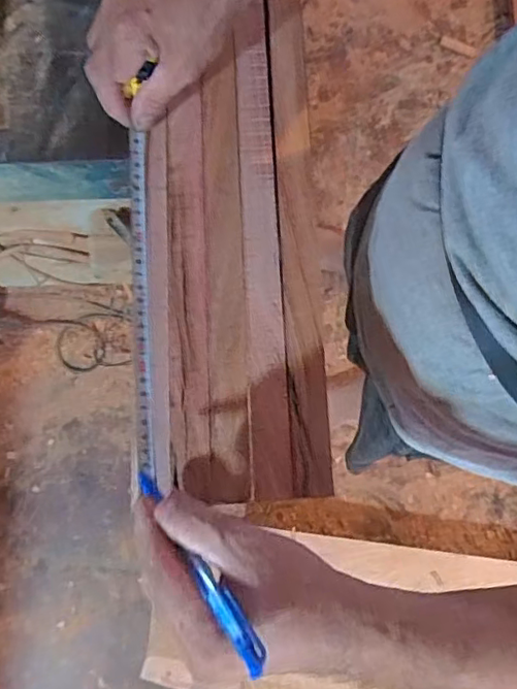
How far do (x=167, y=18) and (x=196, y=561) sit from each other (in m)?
0.34

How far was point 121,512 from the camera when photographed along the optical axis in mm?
1283

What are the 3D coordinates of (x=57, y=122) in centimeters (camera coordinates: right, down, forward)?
(-20.2, -22.4, 57.1)

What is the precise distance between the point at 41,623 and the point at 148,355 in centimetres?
101.9

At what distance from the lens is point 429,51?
59.76 inches

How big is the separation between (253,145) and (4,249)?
28.36 inches

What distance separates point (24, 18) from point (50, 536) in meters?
1.02

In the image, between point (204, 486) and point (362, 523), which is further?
point (362, 523)

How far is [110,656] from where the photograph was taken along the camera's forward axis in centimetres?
121.5

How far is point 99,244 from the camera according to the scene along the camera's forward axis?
907mm

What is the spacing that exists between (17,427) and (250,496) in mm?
1000

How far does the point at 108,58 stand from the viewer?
1.294 ft

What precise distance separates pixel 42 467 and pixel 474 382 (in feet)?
3.59

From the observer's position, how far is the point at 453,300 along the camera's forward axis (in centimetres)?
36.7

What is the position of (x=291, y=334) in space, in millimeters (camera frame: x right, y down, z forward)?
(25, -9, 443)

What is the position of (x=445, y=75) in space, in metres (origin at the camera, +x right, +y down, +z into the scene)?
(0.505, -0.727, 1.499)

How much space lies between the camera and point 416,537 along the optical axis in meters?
1.28

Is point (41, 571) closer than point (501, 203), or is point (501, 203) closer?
point (501, 203)

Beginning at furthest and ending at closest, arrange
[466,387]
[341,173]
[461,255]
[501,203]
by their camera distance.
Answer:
[341,173], [466,387], [461,255], [501,203]

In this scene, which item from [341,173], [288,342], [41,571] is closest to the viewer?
[288,342]

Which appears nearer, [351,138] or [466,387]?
[466,387]

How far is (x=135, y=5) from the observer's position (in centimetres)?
37.0

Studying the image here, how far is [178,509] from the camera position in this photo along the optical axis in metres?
0.34
